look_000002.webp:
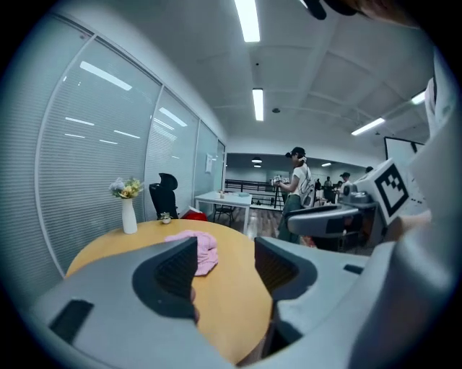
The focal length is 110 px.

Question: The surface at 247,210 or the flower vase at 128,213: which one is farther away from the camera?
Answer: the surface at 247,210

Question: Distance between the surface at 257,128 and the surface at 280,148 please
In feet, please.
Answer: 3.6 feet

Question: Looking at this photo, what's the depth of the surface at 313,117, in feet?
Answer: 9.8 feet

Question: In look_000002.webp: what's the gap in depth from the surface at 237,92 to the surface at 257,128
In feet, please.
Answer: 4.1 feet

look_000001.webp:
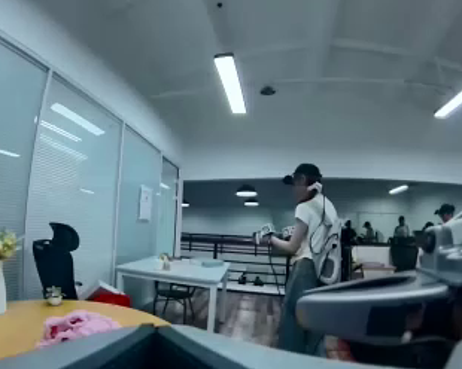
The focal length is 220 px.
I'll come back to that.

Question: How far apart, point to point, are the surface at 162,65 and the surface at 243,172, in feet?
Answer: 7.4 feet

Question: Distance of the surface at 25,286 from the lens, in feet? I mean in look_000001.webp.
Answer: 3.2 feet

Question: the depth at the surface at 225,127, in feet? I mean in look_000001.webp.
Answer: 14.0 feet

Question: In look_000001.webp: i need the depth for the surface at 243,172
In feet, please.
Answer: 13.9 feet

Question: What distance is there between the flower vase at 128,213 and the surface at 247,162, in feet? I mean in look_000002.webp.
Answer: 14.5 feet

